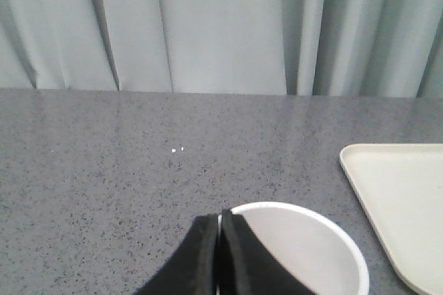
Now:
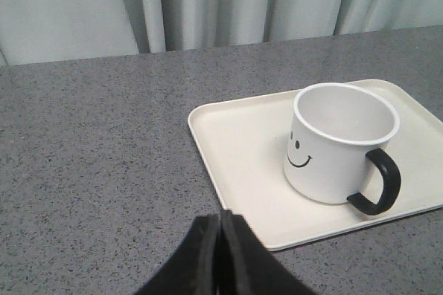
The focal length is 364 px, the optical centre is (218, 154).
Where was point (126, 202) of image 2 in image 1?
hidden
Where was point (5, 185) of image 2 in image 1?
[166, 184]
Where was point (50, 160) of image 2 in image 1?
[205, 170]
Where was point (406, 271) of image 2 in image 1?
out of view
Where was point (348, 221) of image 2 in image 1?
out of view
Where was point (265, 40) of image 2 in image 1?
[419, 95]
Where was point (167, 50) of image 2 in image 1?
[314, 94]
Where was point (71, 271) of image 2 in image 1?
hidden
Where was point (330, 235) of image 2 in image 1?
out of view
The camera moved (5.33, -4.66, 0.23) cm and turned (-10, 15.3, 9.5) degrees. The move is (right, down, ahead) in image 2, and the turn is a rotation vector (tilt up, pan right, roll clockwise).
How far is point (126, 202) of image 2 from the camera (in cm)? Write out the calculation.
Match in image 1: hidden, so can't triangulate
Depth by eye ≈ 35.4 cm
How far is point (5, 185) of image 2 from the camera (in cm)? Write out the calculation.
Match in image 1: (166, 184)
Lens distortion: small
Without the rotation = (166, 184) rotated by (10, -15.3, -9.5) degrees = (61, 137)
Parallax in x = 61 − 5 = 56 px
Pixels from centre = 61 − 218 = -157 px
Depth = (focal length × move right − pixels from centre × move ahead) / parallax = (364 × 5.33 − (-157) × 0.23) / 56 = (1940.12 − (-36.11)) / 56 = 1976.23 / 56 = 35.3 cm
